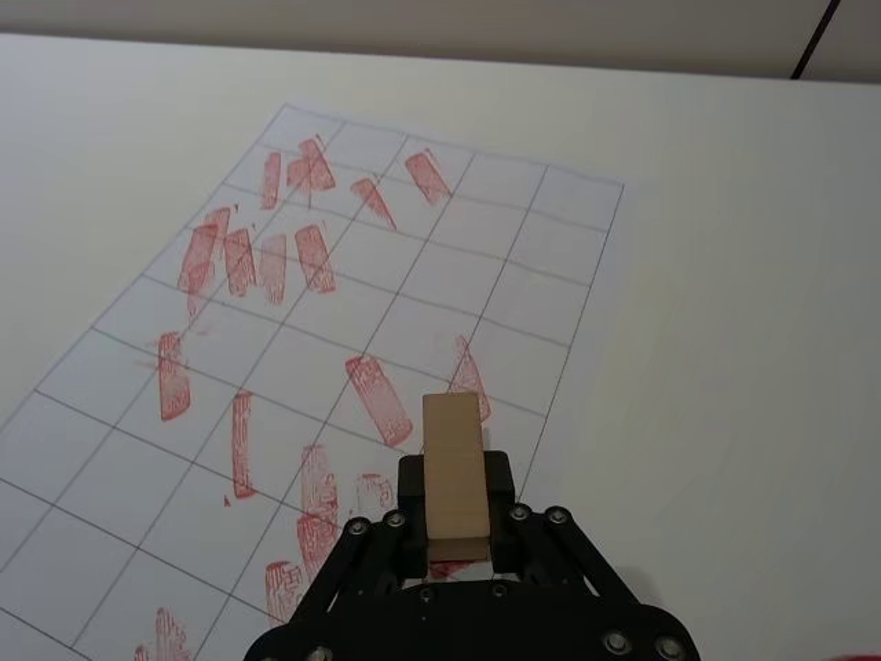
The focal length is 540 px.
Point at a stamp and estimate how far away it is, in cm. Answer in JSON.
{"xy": [372, 384], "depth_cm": 23.6}
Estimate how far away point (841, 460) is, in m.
0.21
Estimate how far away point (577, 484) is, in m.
0.21
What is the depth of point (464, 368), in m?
0.24
